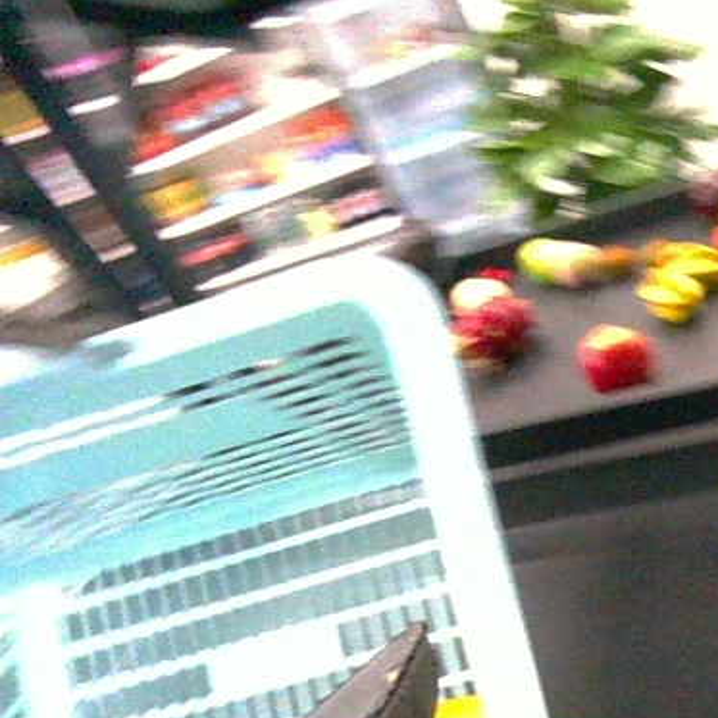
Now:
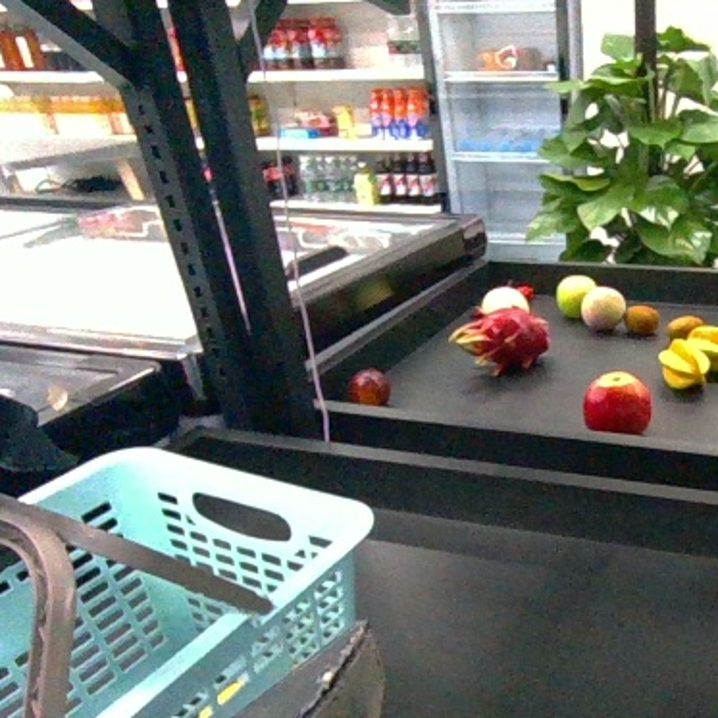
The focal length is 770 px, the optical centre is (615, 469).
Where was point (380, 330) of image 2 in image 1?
hidden
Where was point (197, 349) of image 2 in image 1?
hidden
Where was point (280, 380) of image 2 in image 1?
hidden
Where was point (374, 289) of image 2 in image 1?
hidden
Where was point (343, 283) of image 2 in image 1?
hidden
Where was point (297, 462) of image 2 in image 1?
hidden
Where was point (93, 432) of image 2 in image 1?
hidden
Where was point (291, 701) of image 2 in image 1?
on the gripper
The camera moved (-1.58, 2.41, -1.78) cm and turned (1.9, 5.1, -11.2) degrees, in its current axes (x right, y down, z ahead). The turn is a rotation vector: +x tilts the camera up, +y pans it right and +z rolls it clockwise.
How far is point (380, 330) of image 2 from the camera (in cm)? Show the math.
Match in image 1: hidden, so can't triangulate
Depth by eye ≈ 124.4 cm
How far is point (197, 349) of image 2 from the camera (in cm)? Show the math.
Match in image 1: hidden, so can't triangulate
Depth by eye ≈ 97.6 cm
